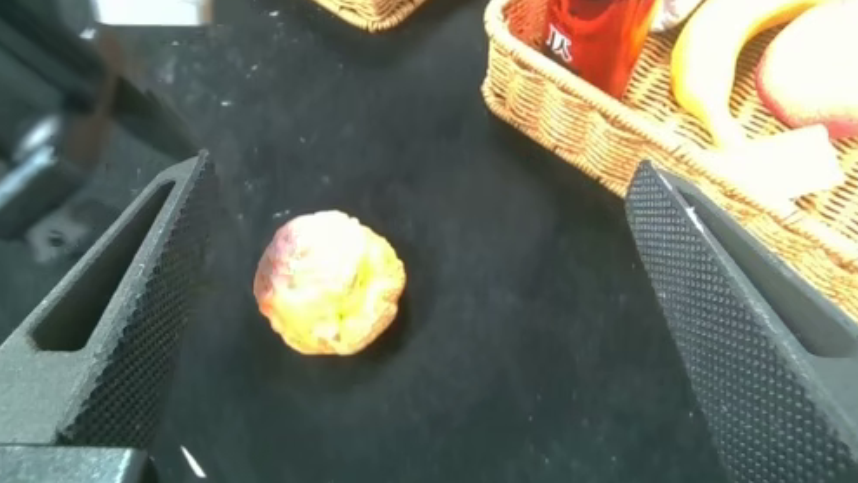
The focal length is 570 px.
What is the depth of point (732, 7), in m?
0.339
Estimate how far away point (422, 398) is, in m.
0.293
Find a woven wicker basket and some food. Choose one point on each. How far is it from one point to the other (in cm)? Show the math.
Woven wicker basket: pixel (825, 231), depth: about 24.0 cm
Food: pixel (332, 277), depth: about 28.6 cm
Difference across the image: about 21.7 cm
Depth difference = 28.6 - 24.0 = 4.6 cm
Straight-line distance = sqrt(difference across the image^2 + depth difference^2) = sqrt(21.7^2 + 4.6^2) = 22.2 cm
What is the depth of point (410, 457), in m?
0.280
